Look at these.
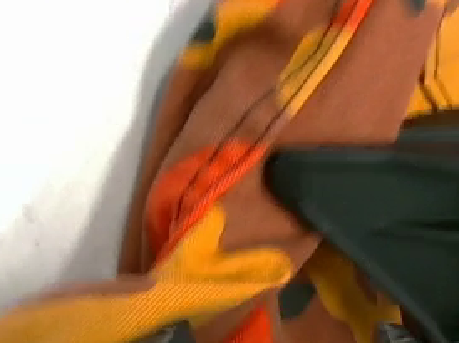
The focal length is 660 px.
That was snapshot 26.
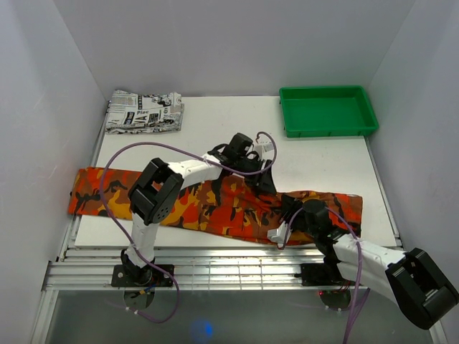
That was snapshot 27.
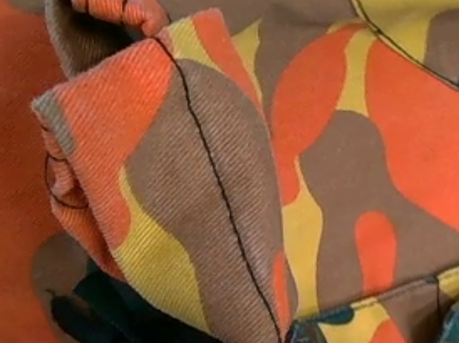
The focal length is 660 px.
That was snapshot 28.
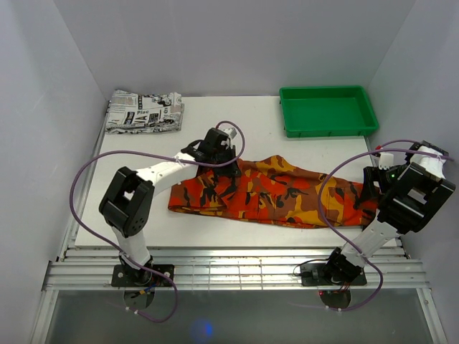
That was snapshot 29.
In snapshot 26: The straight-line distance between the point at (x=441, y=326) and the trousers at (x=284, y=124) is 8.1 cm.
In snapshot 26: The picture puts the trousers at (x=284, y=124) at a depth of 17.2 cm.
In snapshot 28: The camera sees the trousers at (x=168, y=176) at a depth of 12.2 cm.
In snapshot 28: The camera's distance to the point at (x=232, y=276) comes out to 12.2 cm.
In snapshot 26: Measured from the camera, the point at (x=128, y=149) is 20.8 cm away.
